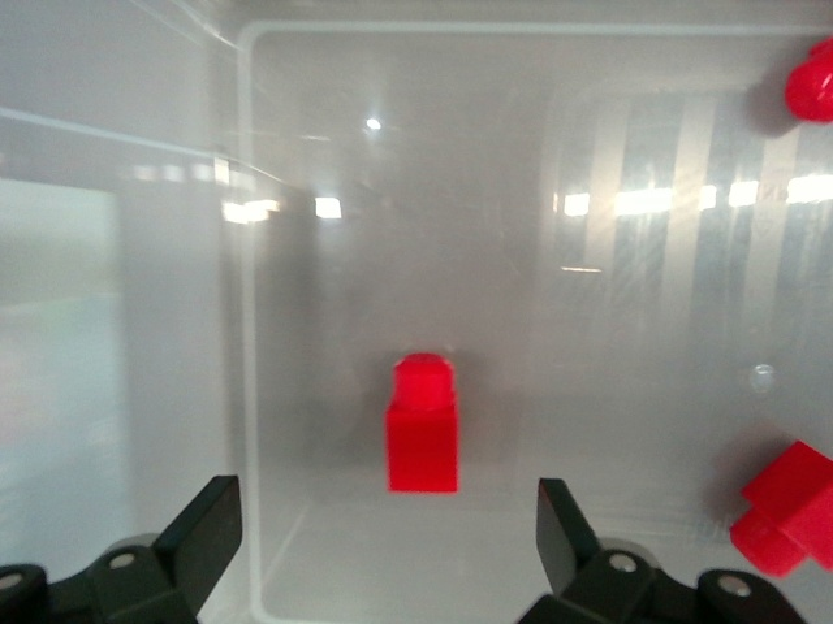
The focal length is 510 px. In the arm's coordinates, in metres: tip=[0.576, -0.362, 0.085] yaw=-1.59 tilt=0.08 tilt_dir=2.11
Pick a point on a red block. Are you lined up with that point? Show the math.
Red block: at (421, 419)
Where the gripper would land: (404, 448)
Error right in the picture: about 0.007 m
Error up in the picture: about 0.012 m
Picture right, in the arm's axes = (cos(yaw), sin(yaw)) = (cos(-1.59), sin(-1.59)) = (-0.019, -1.000)
Picture up, in the arm's axes = (-sin(yaw), cos(yaw)) = (1.000, -0.019)
Move = error right * picture right + error up * picture up = 0.007 * (-0.019, -1.000) + 0.012 * (1.000, -0.019) = (0.012, -0.007) m
New position = tip + move = (0.576, -0.362) + (0.012, -0.007) = (0.588, -0.369) m
Length of the move = sqrt(0.012^2 + (-0.007)^2) = 0.014 m
Lined up (within 0.02 m)? 0.014 < 0.02, so yes
